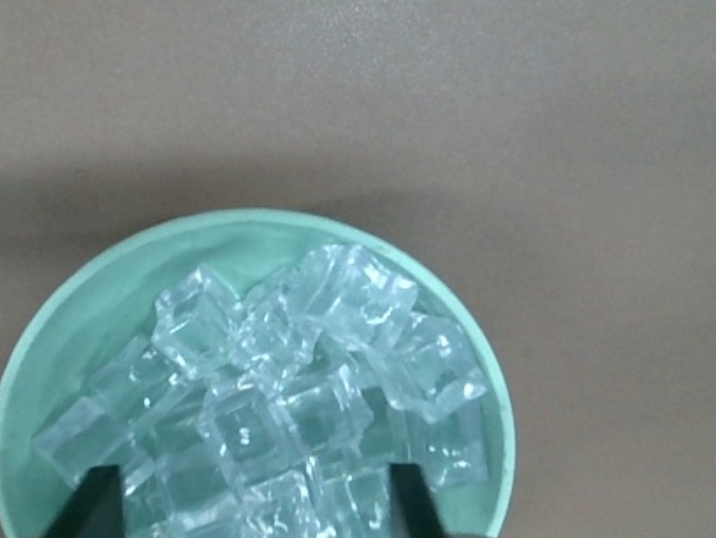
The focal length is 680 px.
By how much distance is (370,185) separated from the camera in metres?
0.21

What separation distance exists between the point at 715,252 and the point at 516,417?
0.08 m

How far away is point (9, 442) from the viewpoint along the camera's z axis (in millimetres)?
170

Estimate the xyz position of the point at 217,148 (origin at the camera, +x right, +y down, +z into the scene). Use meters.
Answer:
(-0.043, -0.037, 0.203)

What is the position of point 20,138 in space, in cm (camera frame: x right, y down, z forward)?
(-10.2, -3.9, 19.5)

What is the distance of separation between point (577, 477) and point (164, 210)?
166 millimetres

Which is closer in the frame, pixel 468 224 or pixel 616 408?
pixel 468 224

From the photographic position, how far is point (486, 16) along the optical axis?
20.3 centimetres

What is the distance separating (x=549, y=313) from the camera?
227 millimetres

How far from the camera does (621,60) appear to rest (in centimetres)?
21.1

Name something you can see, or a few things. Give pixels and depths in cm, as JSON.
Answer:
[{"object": "ice", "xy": [268, 429], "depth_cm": 18.1}]

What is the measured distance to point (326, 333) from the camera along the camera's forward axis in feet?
0.57

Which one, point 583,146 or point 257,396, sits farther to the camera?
point 583,146

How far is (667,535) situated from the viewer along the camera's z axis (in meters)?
0.25

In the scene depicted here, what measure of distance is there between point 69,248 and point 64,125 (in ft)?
0.12

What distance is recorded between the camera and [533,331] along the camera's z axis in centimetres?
22.8

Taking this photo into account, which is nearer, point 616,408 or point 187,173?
point 187,173

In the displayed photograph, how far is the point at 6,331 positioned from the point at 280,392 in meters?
0.10
